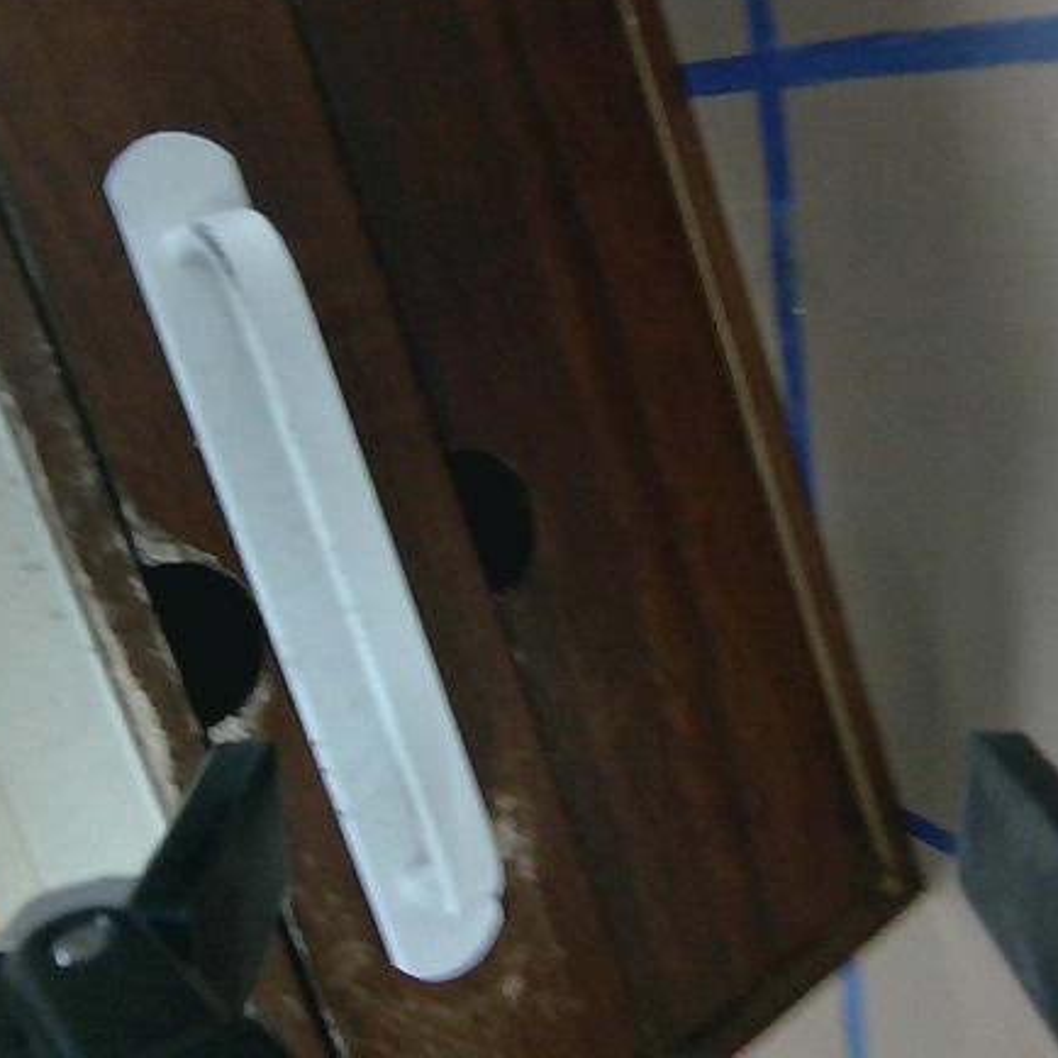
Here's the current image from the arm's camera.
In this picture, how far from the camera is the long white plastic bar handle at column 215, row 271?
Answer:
roughly 24.3 centimetres
